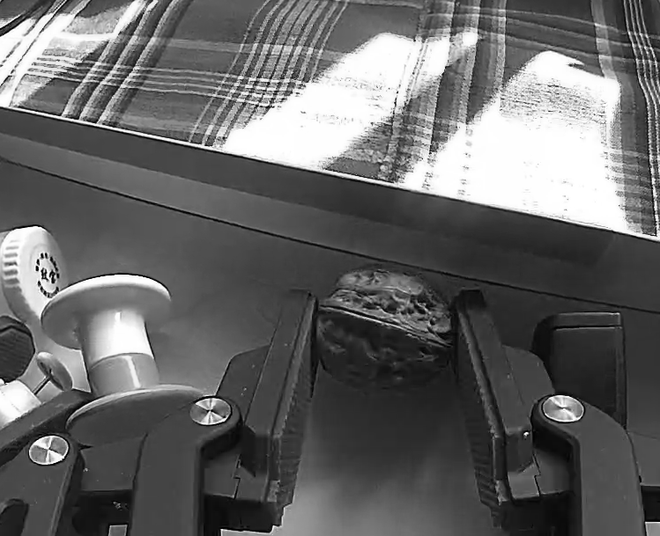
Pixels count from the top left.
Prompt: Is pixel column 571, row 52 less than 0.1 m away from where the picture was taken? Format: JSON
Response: {"value": false}

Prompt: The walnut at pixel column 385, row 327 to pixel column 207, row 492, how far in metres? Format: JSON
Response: {"value_m": 0.051}

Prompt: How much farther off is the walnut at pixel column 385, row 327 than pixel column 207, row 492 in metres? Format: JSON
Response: {"value_m": 0.036}

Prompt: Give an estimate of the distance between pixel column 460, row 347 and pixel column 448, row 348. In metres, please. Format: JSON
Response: {"value_m": 0.005}

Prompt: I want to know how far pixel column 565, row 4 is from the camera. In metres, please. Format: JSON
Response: {"value_m": 0.185}

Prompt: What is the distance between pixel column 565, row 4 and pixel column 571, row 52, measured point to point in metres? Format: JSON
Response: {"value_m": 0.031}

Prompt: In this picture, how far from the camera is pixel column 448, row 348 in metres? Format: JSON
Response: {"value_m": 0.111}

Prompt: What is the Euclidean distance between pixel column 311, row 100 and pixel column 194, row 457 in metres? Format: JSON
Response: {"value_m": 0.129}

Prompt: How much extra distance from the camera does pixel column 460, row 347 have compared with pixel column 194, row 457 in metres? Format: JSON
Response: {"value_m": 0.031}

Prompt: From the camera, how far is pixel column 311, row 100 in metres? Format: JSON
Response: {"value_m": 0.173}

